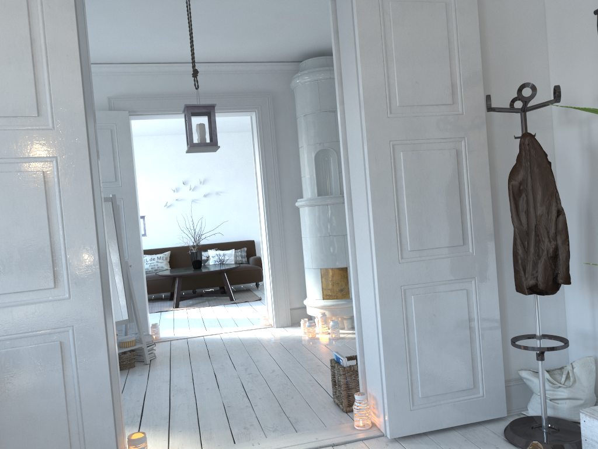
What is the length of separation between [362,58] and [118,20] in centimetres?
247

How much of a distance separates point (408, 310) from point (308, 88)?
3200mm

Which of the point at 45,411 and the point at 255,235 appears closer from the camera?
the point at 45,411

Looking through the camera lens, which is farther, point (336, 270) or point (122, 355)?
point (336, 270)

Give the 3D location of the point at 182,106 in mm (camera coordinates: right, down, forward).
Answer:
(-1191, -1306, 5295)

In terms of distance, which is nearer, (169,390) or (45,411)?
(45,411)

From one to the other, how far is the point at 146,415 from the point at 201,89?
11.2 ft

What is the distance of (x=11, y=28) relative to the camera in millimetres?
2118

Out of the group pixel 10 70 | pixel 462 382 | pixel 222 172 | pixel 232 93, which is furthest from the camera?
pixel 222 172

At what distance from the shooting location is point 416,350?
2598mm

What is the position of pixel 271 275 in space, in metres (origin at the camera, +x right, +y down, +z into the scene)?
(-0.29, 0.44, 5.53)

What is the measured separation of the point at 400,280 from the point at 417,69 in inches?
41.4

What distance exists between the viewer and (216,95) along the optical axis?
5.37m

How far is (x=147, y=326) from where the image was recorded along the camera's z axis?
5.19 meters

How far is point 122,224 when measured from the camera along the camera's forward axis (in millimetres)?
5112

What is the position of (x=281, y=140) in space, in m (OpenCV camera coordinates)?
(-0.19, -1.01, 5.59)

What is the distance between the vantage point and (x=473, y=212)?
266 cm

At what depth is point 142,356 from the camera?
4565 millimetres

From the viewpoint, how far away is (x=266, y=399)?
333 cm

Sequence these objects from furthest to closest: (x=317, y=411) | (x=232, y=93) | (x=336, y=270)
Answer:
(x=232, y=93), (x=336, y=270), (x=317, y=411)

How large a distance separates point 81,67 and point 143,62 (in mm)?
3066

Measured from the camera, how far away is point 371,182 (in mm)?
2524

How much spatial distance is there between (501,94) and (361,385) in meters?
1.77
